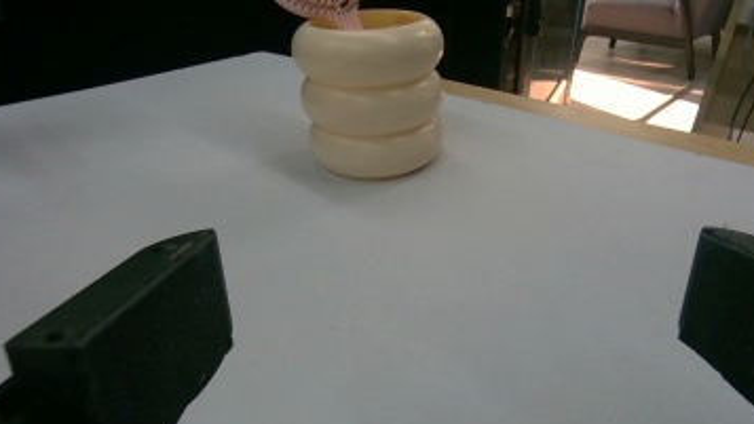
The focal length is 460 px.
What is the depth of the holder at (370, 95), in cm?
31.5
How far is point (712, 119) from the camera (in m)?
1.33
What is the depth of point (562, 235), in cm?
26.8
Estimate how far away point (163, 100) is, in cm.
50.1
